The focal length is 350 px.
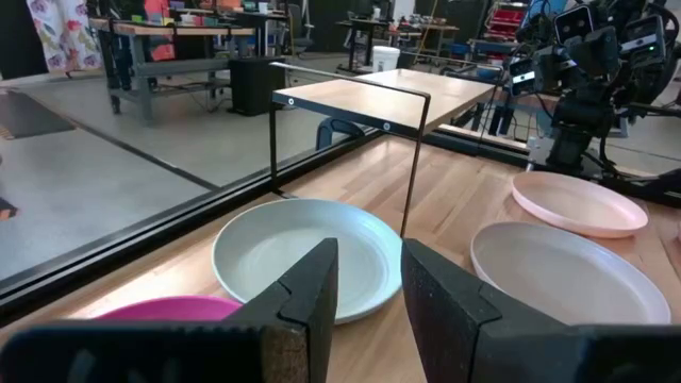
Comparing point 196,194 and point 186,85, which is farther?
point 186,85

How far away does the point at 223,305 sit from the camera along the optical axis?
0.915 ft

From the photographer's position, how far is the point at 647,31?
429mm

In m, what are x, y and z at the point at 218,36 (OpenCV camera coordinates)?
(-1.324, -1.682, 3.653)

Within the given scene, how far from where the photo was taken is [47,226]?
1736 millimetres

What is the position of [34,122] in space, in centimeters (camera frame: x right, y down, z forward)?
(-268.0, -62.1, 296.4)

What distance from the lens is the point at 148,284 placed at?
1.059 feet

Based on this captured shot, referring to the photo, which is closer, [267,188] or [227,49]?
[267,188]

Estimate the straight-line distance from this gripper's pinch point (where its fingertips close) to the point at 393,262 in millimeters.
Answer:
259

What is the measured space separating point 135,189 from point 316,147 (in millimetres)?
1935

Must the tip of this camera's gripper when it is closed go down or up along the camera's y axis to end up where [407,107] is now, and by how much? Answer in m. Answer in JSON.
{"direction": "up", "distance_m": 0.124}

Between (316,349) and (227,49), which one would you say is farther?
(227,49)

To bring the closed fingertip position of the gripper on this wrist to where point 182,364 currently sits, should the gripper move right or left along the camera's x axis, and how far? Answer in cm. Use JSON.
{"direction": "left", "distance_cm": 2.7}

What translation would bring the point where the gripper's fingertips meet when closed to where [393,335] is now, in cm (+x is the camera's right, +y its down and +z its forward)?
(3.3, 10.3, 18.8)

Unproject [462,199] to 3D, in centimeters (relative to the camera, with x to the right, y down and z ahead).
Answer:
(18.8, 0.8, 54.2)

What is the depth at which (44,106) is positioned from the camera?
334.7cm

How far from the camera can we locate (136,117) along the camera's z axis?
340.4 cm

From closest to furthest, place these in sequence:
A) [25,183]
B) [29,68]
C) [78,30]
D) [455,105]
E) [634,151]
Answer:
[455,105], [25,183], [634,151], [29,68], [78,30]

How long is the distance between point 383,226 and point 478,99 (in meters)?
0.300

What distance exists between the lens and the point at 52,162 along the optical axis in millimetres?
2378

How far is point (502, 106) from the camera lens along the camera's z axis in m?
1.616

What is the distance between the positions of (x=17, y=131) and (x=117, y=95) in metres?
0.877

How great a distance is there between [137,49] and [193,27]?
1.747 ft

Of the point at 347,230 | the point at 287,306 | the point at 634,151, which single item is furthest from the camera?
the point at 634,151

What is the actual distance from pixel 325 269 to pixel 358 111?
1.063ft

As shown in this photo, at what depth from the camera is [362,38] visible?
511.4cm

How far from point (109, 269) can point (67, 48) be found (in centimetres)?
551.4
